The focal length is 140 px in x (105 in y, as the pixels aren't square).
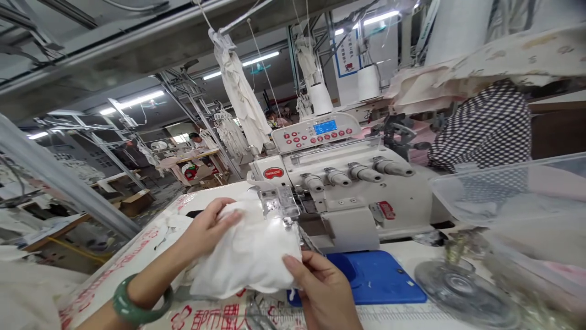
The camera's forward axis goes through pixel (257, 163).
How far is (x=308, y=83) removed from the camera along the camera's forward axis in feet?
5.331

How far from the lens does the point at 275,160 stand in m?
0.227

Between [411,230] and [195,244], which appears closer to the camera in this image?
[195,244]

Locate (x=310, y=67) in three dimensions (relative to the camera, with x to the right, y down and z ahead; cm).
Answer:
(57.4, -138.7, 155.8)

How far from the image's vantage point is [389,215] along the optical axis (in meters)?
0.236

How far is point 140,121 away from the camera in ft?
8.594

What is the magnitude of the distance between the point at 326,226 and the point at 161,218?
0.571 m

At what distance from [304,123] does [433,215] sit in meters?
0.300

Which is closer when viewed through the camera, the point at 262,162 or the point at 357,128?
the point at 262,162

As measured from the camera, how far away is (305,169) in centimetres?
22.8

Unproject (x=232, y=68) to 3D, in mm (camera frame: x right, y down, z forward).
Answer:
(-153, -757, 861)

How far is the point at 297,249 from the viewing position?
194mm

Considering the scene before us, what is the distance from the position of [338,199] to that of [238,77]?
1051 mm

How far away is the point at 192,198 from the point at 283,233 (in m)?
0.581

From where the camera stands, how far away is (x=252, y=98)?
0.944m

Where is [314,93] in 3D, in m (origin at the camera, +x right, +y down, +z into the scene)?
(0.162, -0.267, 0.412)

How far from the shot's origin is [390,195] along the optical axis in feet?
0.726

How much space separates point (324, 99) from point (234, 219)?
0.466m

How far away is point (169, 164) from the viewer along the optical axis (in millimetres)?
2430

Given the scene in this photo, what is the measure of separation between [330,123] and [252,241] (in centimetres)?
29.9
